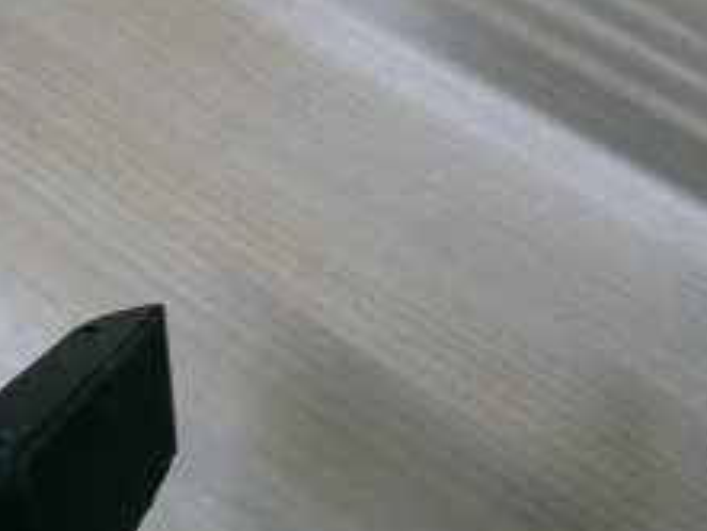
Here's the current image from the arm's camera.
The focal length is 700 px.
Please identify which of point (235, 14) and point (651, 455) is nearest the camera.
point (651, 455)
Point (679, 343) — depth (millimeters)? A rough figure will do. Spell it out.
one hundred sixteen millimetres
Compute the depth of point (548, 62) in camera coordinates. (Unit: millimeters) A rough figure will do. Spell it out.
one hundred twenty-nine millimetres
